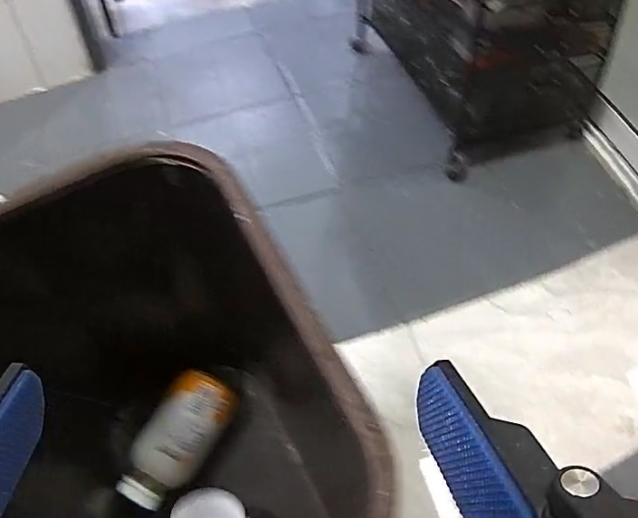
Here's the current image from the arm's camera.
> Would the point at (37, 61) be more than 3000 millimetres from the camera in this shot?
no
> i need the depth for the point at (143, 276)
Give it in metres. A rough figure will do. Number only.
0.42
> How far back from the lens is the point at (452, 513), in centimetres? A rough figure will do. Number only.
69
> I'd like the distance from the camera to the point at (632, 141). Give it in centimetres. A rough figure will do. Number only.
100
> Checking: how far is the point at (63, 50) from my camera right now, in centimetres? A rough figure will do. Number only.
120
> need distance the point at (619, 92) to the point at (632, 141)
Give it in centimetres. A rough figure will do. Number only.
16
